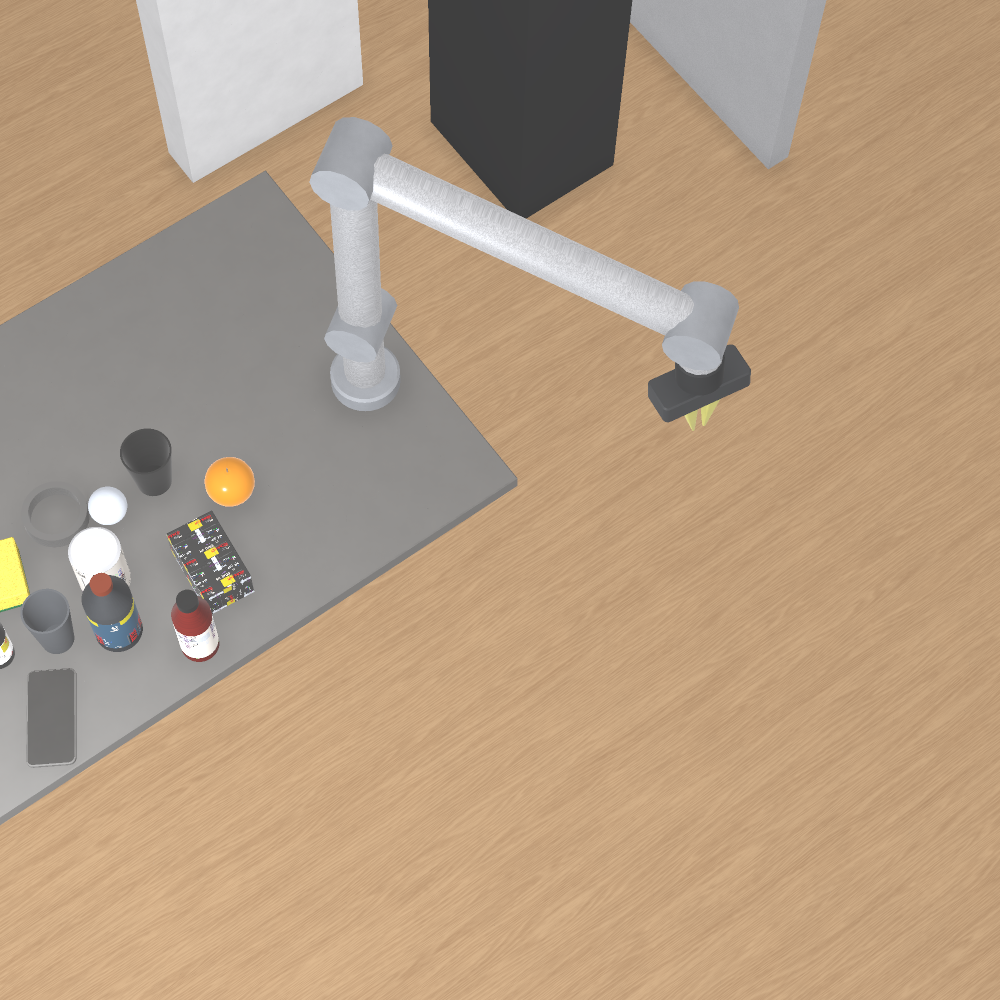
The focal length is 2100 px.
Looking at the point at [553, 99] and the point at [347, 261], the camera sits closer to the point at [347, 261].
Measured from the camera, the point at [286, 767] is 3.8 meters away.
The distance between the camera and the cup at [49, 620] comes out to 3.0 meters.
